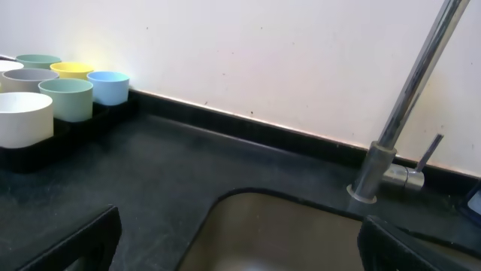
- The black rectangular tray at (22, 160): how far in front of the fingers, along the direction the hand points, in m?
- Approx. 0.19 m
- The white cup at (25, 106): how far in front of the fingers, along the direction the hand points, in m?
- Approx. 0.24 m
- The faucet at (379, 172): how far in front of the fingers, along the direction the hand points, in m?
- Approx. 0.24 m
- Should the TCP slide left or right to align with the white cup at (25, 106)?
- Left
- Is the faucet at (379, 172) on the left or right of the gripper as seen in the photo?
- Right
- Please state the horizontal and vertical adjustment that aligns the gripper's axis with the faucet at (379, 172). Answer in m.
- Right: 0.21 m, down: 0.15 m
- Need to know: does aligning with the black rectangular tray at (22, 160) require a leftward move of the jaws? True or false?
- True
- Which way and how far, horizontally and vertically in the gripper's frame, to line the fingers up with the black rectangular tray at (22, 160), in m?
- Left: 0.29 m, down: 0.10 m
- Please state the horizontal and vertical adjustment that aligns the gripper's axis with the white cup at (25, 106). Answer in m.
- Left: 0.30 m, down: 0.05 m
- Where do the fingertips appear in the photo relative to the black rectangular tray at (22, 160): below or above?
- Below
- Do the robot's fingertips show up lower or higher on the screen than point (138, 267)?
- Higher
